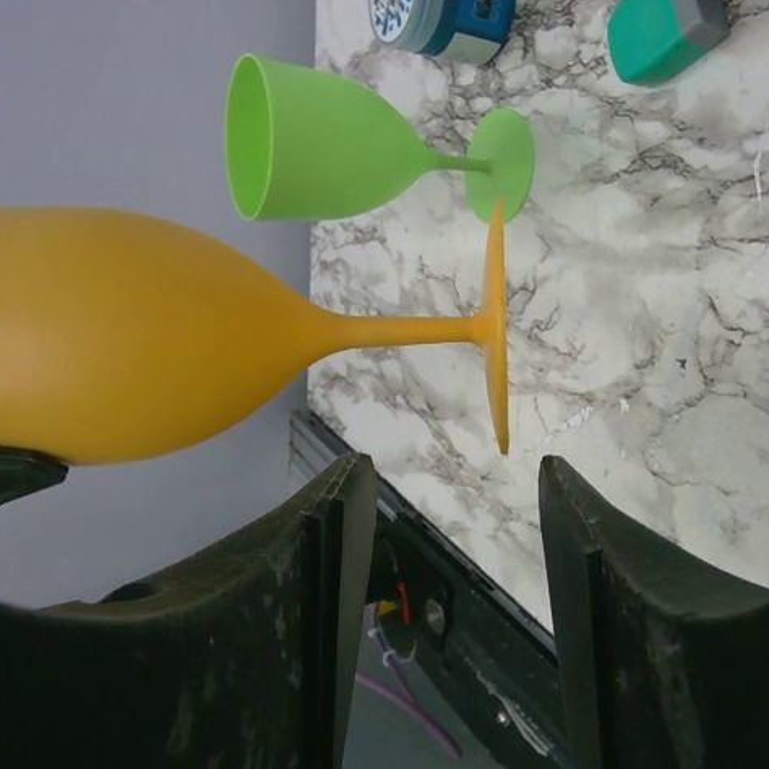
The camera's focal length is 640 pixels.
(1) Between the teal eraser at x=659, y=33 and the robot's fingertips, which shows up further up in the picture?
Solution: The teal eraser at x=659, y=33.
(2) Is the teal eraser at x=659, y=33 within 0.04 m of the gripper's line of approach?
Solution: No.
